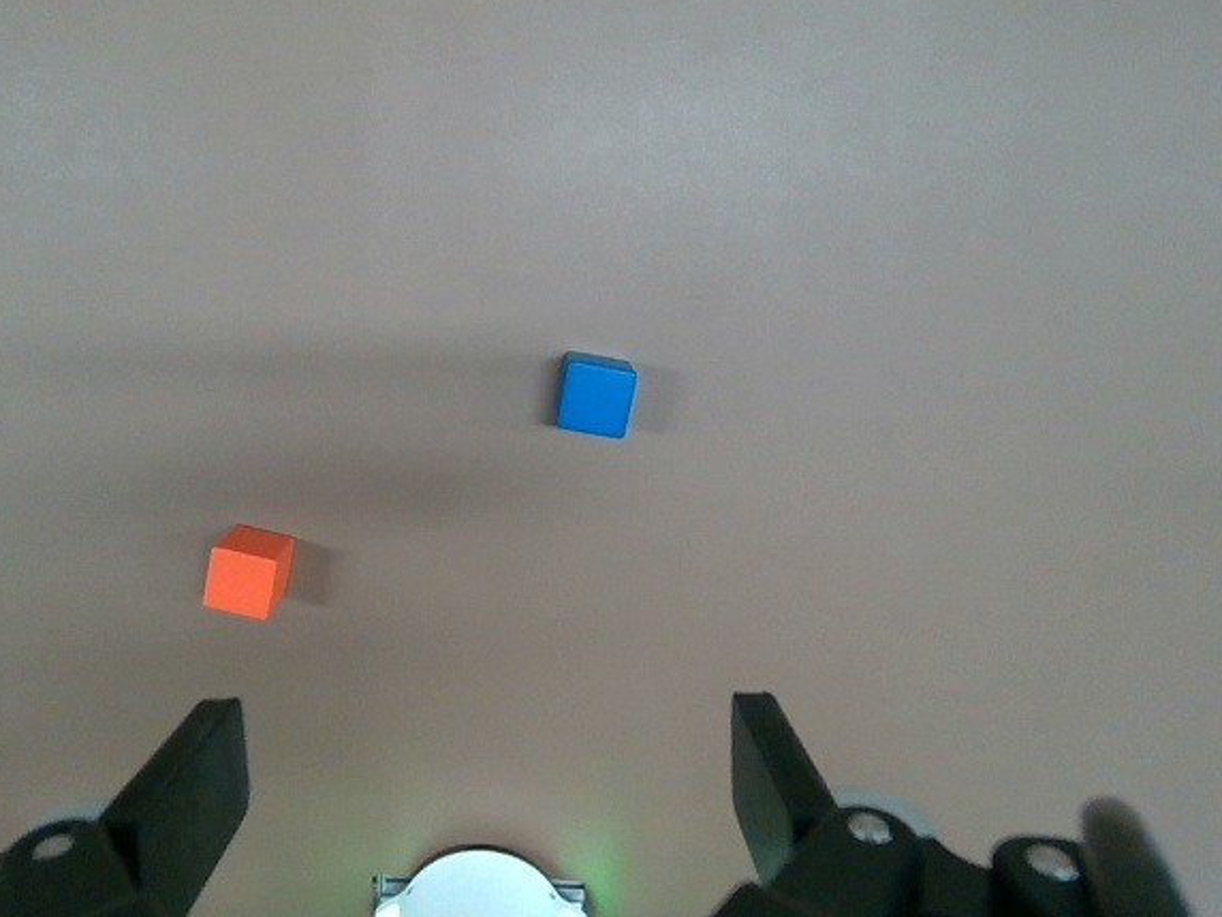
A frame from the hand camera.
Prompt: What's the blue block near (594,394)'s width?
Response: 53 mm.

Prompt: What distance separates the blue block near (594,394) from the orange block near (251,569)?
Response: 287 mm.

